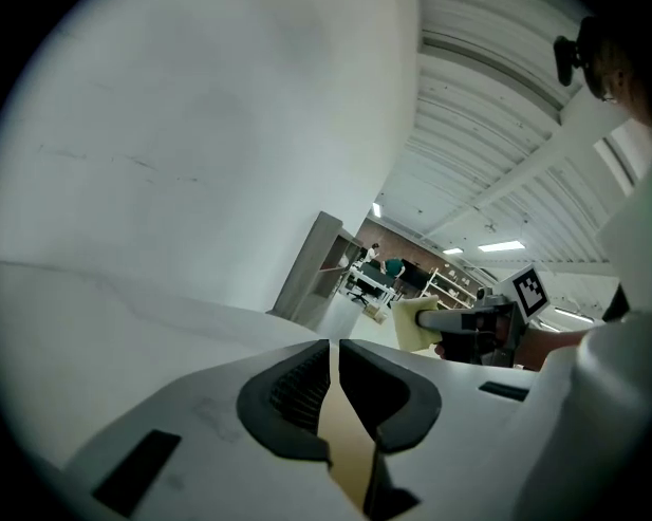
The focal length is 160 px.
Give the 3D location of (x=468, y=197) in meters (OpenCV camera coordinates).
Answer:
(2.311, -1.041, 1.972)

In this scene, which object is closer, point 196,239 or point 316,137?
point 196,239

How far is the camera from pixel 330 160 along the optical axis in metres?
0.604

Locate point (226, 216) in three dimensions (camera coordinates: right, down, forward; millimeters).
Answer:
(-253, -114, 363)

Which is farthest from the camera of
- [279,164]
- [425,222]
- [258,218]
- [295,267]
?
[425,222]

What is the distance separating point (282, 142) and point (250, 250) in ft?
1.140

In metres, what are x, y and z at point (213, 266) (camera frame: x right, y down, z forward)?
(-0.317, 0.017, 0.400)

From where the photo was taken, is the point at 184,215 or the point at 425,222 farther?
the point at 425,222

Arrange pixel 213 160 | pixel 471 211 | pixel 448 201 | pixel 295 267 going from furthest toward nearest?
pixel 448 201, pixel 471 211, pixel 295 267, pixel 213 160

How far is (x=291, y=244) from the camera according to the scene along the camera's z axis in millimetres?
703

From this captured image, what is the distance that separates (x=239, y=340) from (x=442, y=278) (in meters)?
5.425

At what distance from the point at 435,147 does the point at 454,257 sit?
388.5cm

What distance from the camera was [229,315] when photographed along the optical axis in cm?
25.6

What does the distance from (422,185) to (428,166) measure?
0.550 metres

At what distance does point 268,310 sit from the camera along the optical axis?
2.717ft

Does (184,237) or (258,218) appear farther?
(258,218)

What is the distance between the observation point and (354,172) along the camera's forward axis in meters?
0.856

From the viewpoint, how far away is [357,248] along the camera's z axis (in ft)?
4.673

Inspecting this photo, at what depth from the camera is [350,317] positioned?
1342 millimetres

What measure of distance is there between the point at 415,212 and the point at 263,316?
433.2cm

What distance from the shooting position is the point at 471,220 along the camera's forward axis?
7.518ft

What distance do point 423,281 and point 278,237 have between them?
194.09 inches

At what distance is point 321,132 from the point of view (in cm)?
46.6
